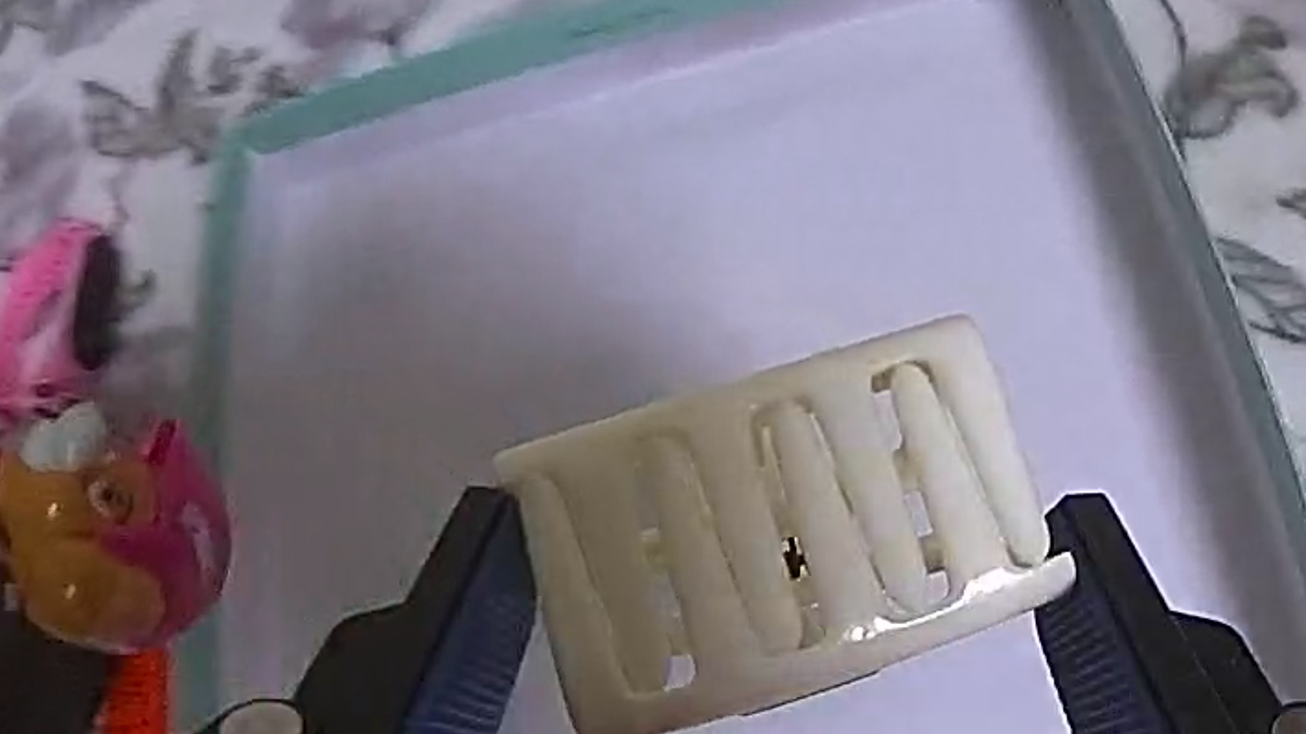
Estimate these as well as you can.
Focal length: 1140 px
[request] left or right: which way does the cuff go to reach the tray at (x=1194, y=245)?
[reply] right
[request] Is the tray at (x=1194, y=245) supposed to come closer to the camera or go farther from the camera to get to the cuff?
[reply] closer
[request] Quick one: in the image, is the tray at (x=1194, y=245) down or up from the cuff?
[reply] up
